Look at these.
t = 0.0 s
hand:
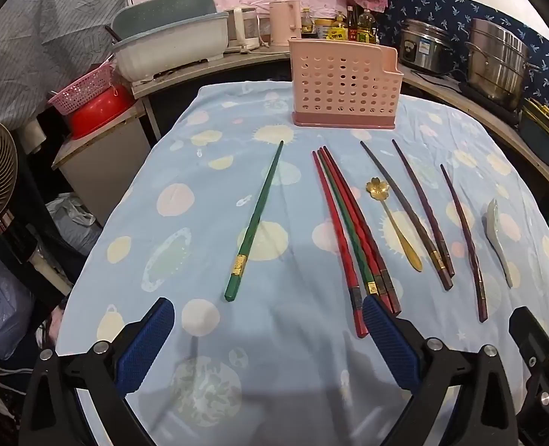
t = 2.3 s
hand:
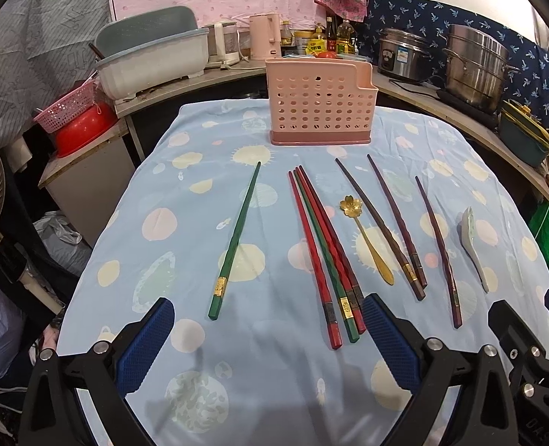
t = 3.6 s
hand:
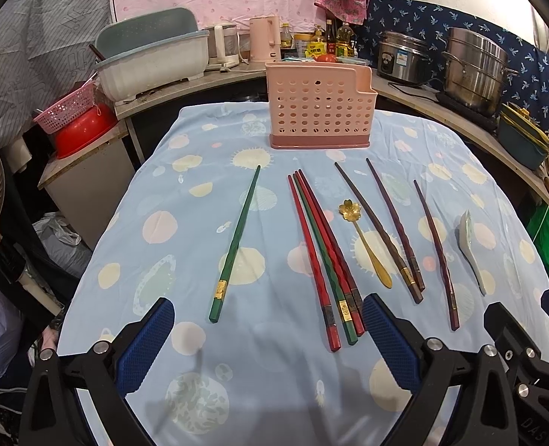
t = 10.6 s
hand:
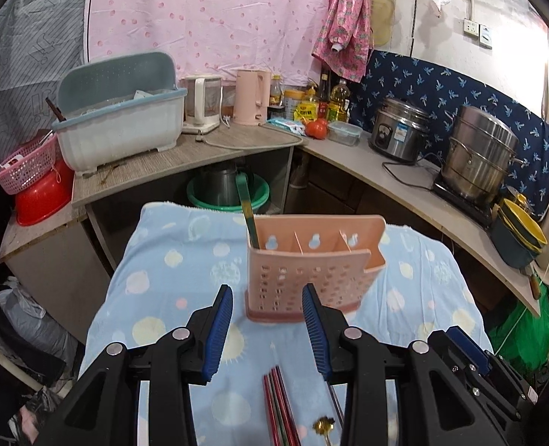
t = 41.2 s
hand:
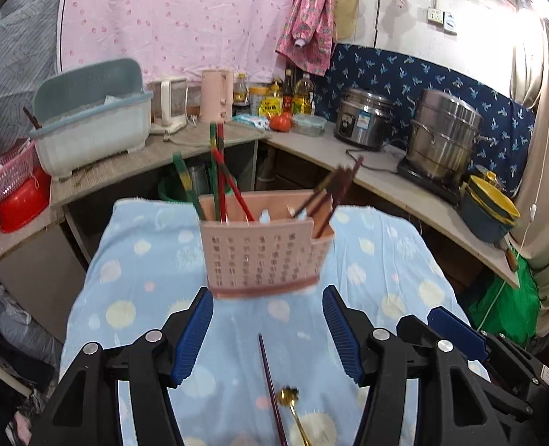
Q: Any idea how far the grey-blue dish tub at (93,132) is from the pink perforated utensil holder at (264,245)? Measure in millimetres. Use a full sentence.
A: From the grey-blue dish tub at (93,132) to the pink perforated utensil holder at (264,245) it is 584 millimetres.
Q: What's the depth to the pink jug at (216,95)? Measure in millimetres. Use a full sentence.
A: The pink jug at (216,95) has a depth from the camera of 832 millimetres.
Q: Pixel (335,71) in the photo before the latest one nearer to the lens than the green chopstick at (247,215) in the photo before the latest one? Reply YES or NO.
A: NO
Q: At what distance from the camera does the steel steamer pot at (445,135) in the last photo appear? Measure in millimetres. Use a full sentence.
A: The camera is separated from the steel steamer pot at (445,135) in the last photo by 582 millimetres.
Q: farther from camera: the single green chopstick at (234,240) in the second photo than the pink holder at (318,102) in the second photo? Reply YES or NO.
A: NO
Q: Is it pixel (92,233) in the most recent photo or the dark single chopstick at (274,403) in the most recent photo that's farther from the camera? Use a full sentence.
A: Of the pair pixel (92,233) in the most recent photo and the dark single chopstick at (274,403) in the most recent photo, the one farther out is pixel (92,233) in the most recent photo.
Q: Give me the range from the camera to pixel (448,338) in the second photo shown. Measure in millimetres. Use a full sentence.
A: The depth of pixel (448,338) in the second photo shown is 147 millimetres.
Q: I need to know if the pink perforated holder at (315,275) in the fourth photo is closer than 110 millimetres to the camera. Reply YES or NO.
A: NO
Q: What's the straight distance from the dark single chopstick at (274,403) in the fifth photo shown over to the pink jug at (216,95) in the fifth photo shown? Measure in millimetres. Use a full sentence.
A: The distance from the dark single chopstick at (274,403) in the fifth photo shown to the pink jug at (216,95) in the fifth photo shown is 999 millimetres.
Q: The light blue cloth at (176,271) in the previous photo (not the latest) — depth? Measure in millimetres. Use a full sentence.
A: The range from the camera to the light blue cloth at (176,271) in the previous photo (not the latest) is 360 millimetres.
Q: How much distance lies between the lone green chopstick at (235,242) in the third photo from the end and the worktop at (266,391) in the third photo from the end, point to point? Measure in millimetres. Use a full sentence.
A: Taking depth into account, the lone green chopstick at (235,242) in the third photo from the end and the worktop at (266,391) in the third photo from the end are 150 millimetres apart.
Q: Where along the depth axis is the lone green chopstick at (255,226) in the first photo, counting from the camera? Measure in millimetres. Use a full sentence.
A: The lone green chopstick at (255,226) in the first photo sits 218 millimetres from the camera.
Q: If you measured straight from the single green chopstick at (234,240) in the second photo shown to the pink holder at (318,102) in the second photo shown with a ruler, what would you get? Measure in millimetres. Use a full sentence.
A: The distance separating the single green chopstick at (234,240) in the second photo shown and the pink holder at (318,102) in the second photo shown is roughly 257 millimetres.
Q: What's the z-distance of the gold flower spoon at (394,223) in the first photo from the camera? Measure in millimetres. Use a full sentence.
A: The gold flower spoon at (394,223) in the first photo has a depth from the camera of 214 millimetres.
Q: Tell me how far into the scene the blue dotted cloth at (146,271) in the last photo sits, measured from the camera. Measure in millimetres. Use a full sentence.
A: Measured from the camera, the blue dotted cloth at (146,271) in the last photo is 348 millimetres away.
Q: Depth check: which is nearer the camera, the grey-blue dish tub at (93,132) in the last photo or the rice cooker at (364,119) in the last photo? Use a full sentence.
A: Comparing how far the grey-blue dish tub at (93,132) in the last photo and the rice cooker at (364,119) in the last photo are from the camera, the nearer is the grey-blue dish tub.
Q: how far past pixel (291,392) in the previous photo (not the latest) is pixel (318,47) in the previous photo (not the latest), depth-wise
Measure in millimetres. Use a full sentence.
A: Measured from the camera, pixel (318,47) in the previous photo (not the latest) sits behind pixel (291,392) in the previous photo (not the latest) by 677 millimetres.
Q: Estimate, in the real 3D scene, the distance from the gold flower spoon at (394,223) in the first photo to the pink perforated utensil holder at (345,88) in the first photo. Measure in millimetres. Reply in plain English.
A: Straight-line distance, the gold flower spoon at (394,223) in the first photo to the pink perforated utensil holder at (345,88) in the first photo: 224 millimetres.
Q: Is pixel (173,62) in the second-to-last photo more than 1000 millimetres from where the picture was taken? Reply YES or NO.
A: NO
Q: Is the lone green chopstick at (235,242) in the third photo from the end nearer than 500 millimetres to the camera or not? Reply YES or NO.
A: YES
